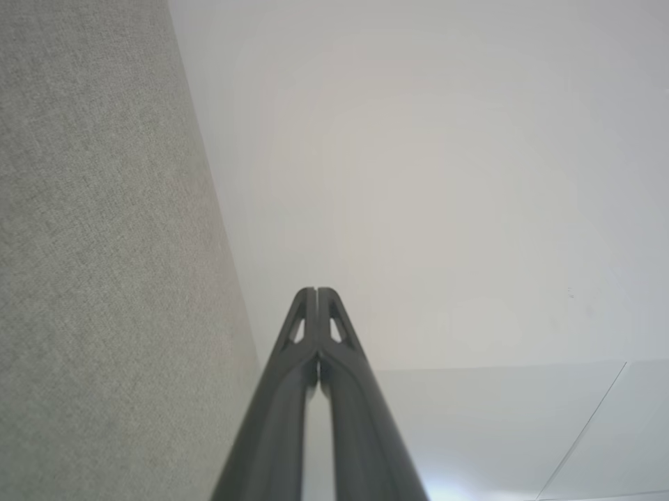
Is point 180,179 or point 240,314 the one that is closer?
point 180,179

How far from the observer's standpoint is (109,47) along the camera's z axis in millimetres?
202

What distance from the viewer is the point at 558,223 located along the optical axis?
55.1 cm

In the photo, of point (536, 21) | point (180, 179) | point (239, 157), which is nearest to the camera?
point (180, 179)

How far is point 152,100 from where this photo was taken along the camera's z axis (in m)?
0.250

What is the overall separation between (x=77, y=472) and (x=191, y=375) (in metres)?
0.125

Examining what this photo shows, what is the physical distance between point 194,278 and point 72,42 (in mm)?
193

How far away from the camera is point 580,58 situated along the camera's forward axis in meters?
0.423

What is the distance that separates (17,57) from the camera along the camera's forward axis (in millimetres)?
137

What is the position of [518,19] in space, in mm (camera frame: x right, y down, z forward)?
(227, -285, 411)

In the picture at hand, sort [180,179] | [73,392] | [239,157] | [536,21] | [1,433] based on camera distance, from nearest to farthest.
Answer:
[1,433]
[73,392]
[180,179]
[536,21]
[239,157]

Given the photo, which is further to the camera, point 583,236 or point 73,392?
point 583,236

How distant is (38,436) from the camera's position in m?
0.147

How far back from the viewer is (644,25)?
399 millimetres

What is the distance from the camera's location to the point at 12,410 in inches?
5.33

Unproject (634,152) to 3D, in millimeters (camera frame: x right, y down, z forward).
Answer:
(421, -137, 478)

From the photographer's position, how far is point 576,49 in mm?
419

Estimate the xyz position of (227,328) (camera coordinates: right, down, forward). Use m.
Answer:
(-0.124, 0.090, 0.393)

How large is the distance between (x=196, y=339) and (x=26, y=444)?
0.162 m

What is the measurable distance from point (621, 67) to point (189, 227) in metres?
0.549

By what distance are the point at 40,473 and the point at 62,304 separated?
0.253 ft

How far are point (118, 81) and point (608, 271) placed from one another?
2.400 ft

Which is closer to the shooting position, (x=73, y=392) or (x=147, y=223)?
(x=73, y=392)
